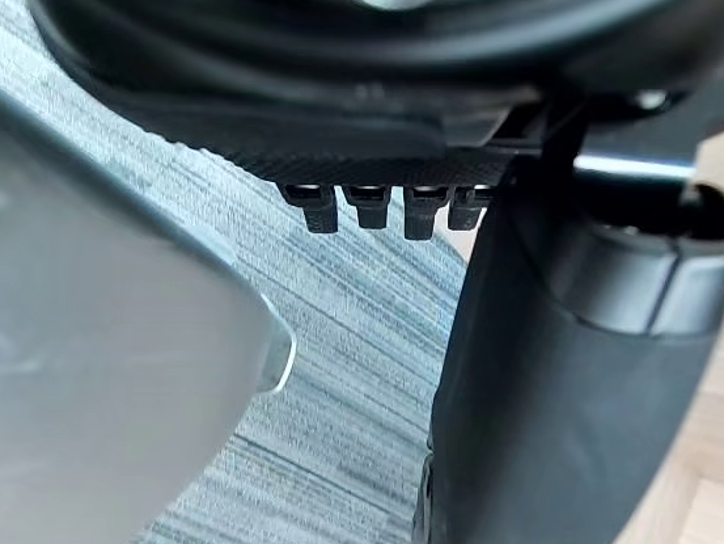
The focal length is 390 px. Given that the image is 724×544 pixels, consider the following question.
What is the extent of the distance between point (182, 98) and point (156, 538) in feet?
1.812

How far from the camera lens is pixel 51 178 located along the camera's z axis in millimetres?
79

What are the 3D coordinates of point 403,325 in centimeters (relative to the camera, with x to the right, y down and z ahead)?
(6.2, 7.8, 56.4)

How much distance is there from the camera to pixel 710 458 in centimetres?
48.1

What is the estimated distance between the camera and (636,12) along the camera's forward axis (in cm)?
3.9

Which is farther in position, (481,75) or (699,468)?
(699,468)

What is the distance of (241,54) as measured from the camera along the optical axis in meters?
0.047

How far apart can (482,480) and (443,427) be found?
0.012 meters

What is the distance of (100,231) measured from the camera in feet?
0.288

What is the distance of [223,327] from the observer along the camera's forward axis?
0.125m

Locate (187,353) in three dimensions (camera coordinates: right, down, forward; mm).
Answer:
(-49, 23, 115)

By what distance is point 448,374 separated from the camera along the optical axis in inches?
2.71

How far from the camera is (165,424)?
0.115m

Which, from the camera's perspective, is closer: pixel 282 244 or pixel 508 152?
pixel 508 152

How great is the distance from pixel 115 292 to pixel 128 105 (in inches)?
2.03

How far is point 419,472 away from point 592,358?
57.2 centimetres

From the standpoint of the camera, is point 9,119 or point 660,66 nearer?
point 660,66

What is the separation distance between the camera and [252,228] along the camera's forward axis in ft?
1.707

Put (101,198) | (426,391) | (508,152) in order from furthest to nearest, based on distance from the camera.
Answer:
(426,391)
(101,198)
(508,152)

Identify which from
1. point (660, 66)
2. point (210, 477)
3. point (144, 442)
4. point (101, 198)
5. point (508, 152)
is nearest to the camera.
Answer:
point (660, 66)

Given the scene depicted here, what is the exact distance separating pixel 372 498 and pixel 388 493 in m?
0.023

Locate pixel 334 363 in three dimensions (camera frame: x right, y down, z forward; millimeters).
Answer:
(-37, 124, 529)
